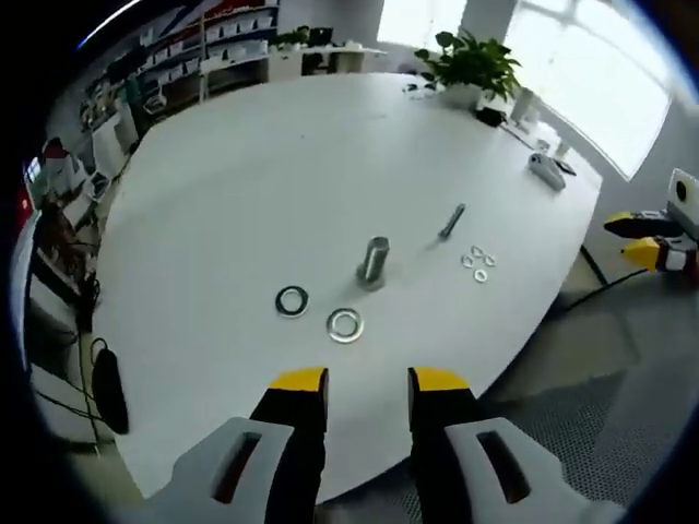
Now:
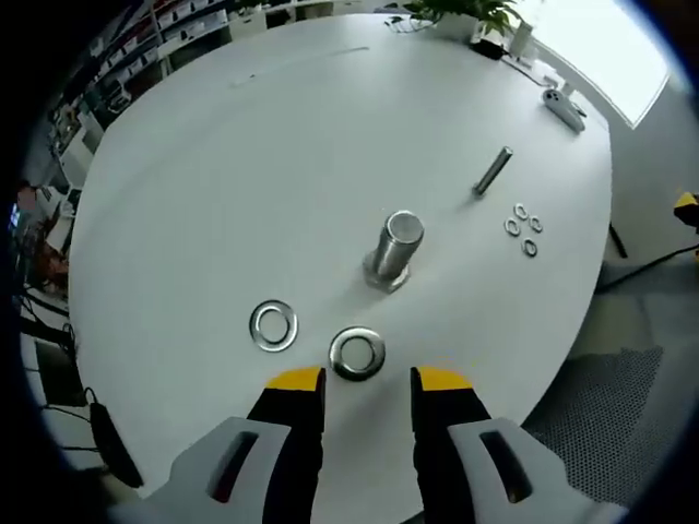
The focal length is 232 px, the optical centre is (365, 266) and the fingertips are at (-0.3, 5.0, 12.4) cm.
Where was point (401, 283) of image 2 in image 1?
[379, 286]
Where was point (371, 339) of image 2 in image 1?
[356, 317]
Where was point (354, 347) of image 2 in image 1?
[344, 321]
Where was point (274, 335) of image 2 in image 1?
[292, 307]
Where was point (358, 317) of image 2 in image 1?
[349, 303]
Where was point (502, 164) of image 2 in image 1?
[458, 215]
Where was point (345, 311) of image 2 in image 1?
[341, 298]
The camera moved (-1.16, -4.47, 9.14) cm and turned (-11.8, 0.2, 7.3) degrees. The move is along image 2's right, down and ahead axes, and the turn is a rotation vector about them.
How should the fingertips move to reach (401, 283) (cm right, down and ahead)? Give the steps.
Match in image 1: (379, 286)
Lens distortion: small
Without the rotation = (379, 286) rotated by (11.8, -0.2, -7.3) degrees = (378, 236)
Disparity in y = 236 − 283 = -47 px
Pixels from centre = 236 − 266 = -30 px
Depth = (focal length × move down − pixels from centre × move ahead) ÷ disparity = (232 × (-4.47) − (-30) × 9.14) ÷ (-47) = (-1037.04 − (-274.2)) ÷ (-47) = -762.84 ÷ (-47) = 16.2 cm
Right of the camera = (x − centre x) × depth ÷ focal length = (401 − 365) × 16.2 ÷ 232 = 2.5 cm
Down from the camera = (y − centre y) × depth ÷ focal length = (283 − 266) × 16.2 ÷ 232 = 1.2 cm
Offset = (right, down, depth) − fingertips = (2.5, 1.2, 16.2) − (-0.3, 5.0, 12.4) = (2.8, -3.8, 3.8) cm
Is that point where the fingertips would close? no
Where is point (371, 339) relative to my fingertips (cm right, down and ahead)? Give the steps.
Match in image 1: (356, 317)
Lens distortion: small
Without the rotation = (356, 317) rotated by (11.8, -0.2, -7.3) degrees = (359, 269)
Disparity in y = 269 − 339 = -70 px
Pixels from centre = 269 − 266 = 3 px
Depth = (focal length × move down − pixels from centre × move ahead) ÷ disparity = (232 × (-4.47) − 3 × 9.14) ÷ (-70) = (-1037.04 − 27.42) ÷ (-70) = -1064.46 ÷ (-70) = 15.2 cm
Right of the camera = (x − centre x) × depth ÷ focal length = (371 − 365) × 15.2 ÷ 232 = 0.4 cm
Down from the camera = (y − centre y) × depth ÷ focal length = (339 − 266) × 15.2 ÷ 232 = 4.8 cm
Offset = (right, down, depth) − fingertips = (0.4, 4.8, 15.2) − (-0.3, 5.0, 12.4) = (0.7, -0.2, 2.8) cm
Is that point where the fingertips would close? no
